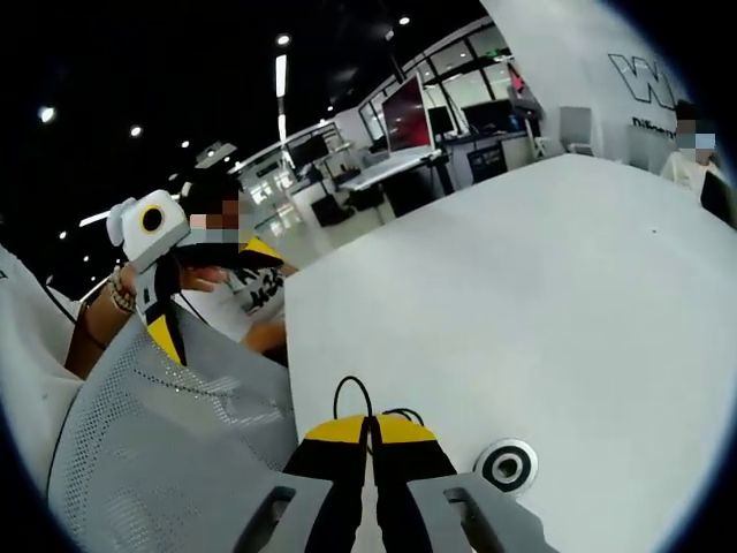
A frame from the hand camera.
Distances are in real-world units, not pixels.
line length the point at (377, 378) to the point at (316, 161)	365 cm
line length the point at (491, 211) to the point at (423, 220)	15 cm
line length the point at (524, 175) to the point at (504, 430)	69 cm
estimated depth of the point at (377, 378)	22 cm
